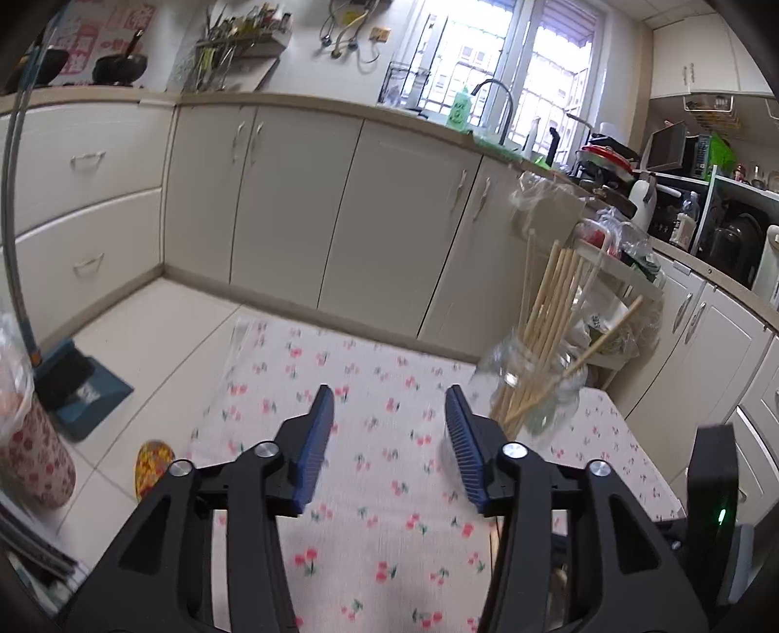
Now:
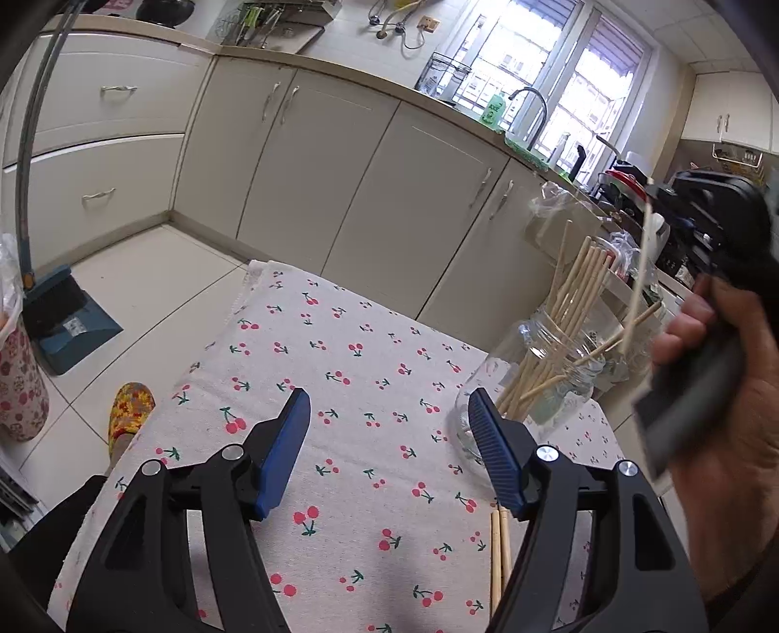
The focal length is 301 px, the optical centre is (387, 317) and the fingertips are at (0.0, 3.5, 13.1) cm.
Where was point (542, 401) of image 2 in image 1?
[532, 416]
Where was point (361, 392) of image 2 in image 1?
[350, 436]
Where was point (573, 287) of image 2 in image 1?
[548, 298]
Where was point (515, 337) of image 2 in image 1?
[491, 362]
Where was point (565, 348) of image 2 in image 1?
[545, 365]
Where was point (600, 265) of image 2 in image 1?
[573, 270]
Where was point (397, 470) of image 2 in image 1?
[390, 505]
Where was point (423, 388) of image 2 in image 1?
[413, 420]
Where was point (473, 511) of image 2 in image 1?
[470, 534]
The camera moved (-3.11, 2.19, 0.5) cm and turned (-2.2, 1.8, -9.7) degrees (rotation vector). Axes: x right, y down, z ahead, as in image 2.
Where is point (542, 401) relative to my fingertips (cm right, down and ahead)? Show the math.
Same point in image 1: (532, 416)
Lens distortion: too large to triangulate
Depth by eye ≈ 17.7 cm
Right of the camera ≈ 10.4 cm
Down from the camera ≈ 5.7 cm
From the fingertips = (right, down, depth) − fingertips = (10.4, 5.7, 17.7) − (0.0, 3.5, 13.1) = (10.4, 2.2, 4.6) cm
Between the fingers? no
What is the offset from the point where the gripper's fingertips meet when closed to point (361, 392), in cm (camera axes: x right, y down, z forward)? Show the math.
Same point in image 1: (350, 436)
Lens distortion: too large to triangulate
Depth by eye ≈ 21.8 cm
Right of the camera ≈ -1.9 cm
Down from the camera ≈ 5.6 cm
From the fingertips = (right, down, depth) − fingertips = (-1.9, 5.6, 21.8) − (0.0, 3.5, 13.1) = (-1.9, 2.1, 8.7) cm
Between the fingers? no
